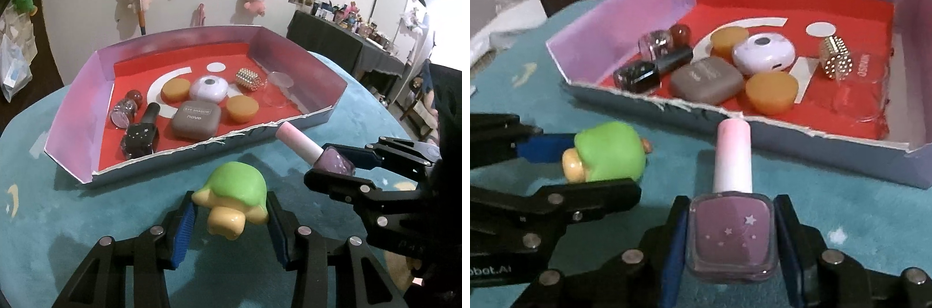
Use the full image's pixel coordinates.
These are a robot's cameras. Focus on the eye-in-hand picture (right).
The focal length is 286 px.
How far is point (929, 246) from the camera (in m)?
0.118
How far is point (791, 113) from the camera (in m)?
0.200
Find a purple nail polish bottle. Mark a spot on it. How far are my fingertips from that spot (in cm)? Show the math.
Where the fingertips would meet: pixel (733, 209), depth: about 12.9 cm
Purple nail polish bottle: pixel (730, 236), depth: about 10.1 cm
Forward = object depth - fingertip depth = 10.1 - 12.9 = -2.8 cm
Right of the fingertips: about -0.1 cm
Down from the fingertips: about 0.3 cm
Total distance = sqrt(forward^2 + right^2 + down^2) = sqrt((-2.8)^2 + (-0.1)^2 + 0.3^2) = 2.8 cm
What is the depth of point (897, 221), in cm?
13.3
